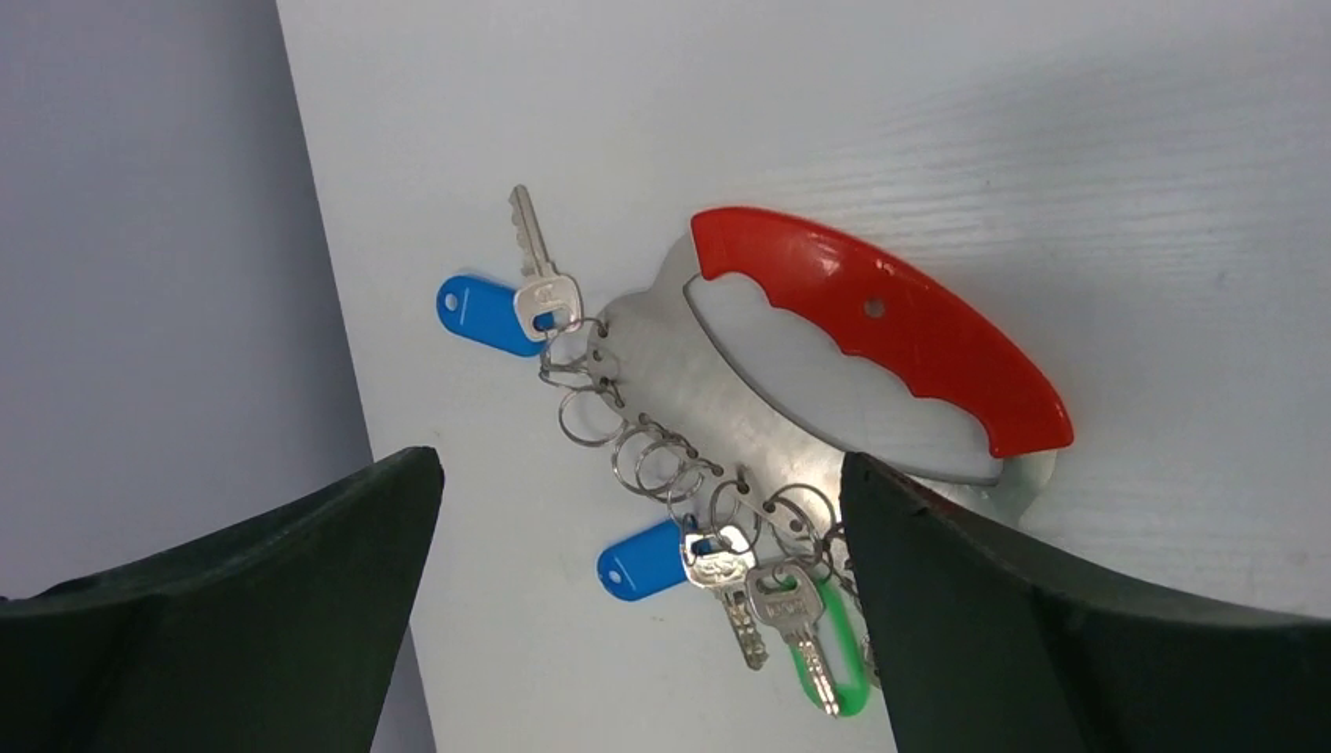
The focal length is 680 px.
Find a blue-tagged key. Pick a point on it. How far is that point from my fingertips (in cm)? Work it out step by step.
Where the fingertips would meet: at (638, 462), depth ≈ 14.9 cm
Blue-tagged key: at (473, 301), depth ≈ 24.6 cm
Ahead = object depth − fingertip depth = 24.6 − 14.9 = 9.7 cm
Right of the fingertips ≈ -6.3 cm
Down from the fingertips ≈ -4.7 cm
Total distance = √(ahead² + right² + down²) = √(9.7² + (-6.3)² + (-4.7)²) = 12.5 cm
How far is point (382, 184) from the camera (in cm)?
26.0
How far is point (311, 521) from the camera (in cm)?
9.8
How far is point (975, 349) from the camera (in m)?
0.173
